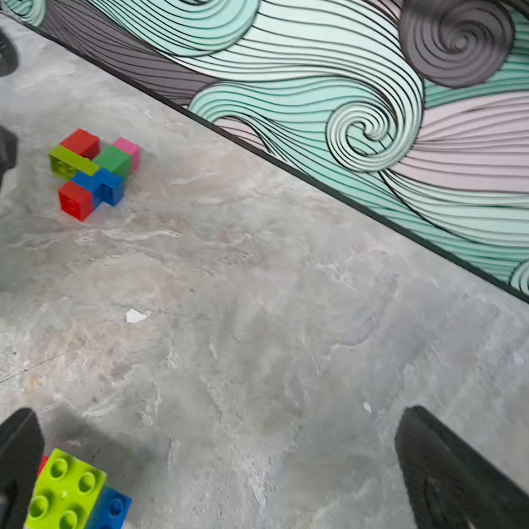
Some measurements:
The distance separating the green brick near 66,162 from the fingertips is 41.4 centimeters.
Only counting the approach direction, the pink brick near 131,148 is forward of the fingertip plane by 40.9 centimeters.
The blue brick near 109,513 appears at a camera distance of 22.8 centimeters.
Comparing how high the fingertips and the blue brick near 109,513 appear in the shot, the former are higher.
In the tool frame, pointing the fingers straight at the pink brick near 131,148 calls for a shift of 11.0 centimeters to the left and 4.8 centimeters down.
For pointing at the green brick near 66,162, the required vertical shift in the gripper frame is down.
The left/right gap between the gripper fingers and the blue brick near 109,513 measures 6.5 centimeters to the left.
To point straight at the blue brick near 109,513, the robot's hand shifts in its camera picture down.
